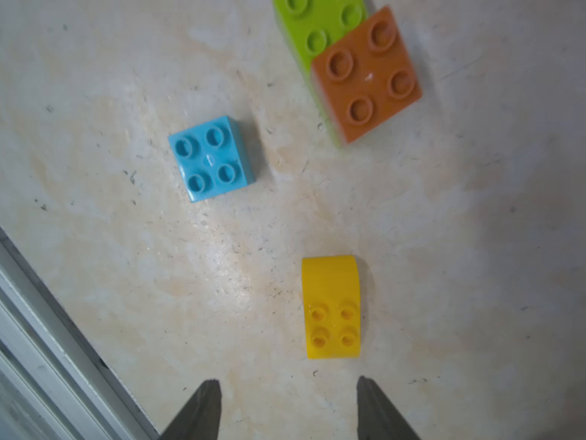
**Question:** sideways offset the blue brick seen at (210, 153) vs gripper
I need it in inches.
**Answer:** Left by 1.5 in

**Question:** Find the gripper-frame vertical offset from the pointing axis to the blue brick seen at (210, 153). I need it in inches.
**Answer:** Up by 2.6 in

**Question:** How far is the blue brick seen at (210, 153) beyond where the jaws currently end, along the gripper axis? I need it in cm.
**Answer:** About 6.2 cm

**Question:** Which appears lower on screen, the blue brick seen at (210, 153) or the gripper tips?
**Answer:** The gripper tips

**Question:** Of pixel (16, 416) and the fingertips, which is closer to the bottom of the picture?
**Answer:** Pixel (16, 416)

